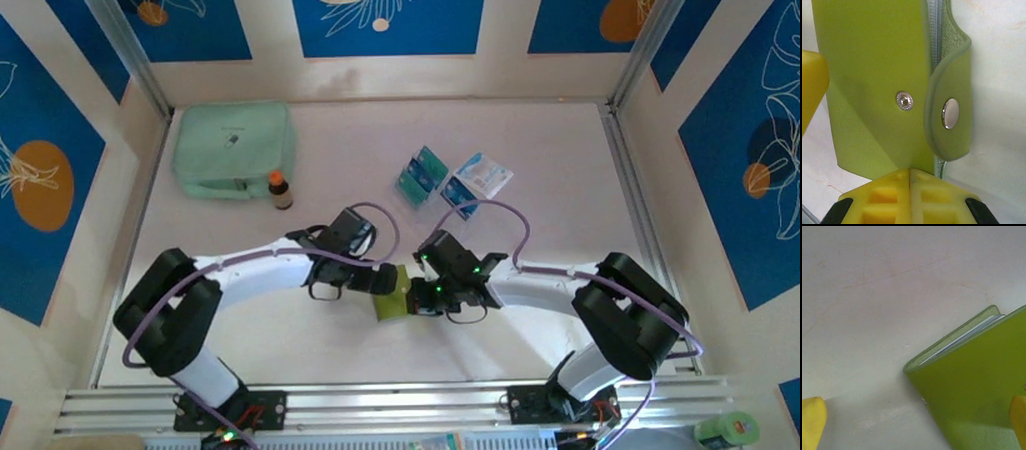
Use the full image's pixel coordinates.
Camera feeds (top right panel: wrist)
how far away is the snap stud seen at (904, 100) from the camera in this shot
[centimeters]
About 8.1 centimeters.

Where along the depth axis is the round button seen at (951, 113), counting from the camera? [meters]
Approximately 0.065 meters.

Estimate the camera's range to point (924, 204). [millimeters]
Maybe 61 millimeters.

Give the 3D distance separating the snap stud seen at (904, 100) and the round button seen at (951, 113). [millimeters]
About 24 millimeters.

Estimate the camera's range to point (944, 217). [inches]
Looks like 2.4 inches.

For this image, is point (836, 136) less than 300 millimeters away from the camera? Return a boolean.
True

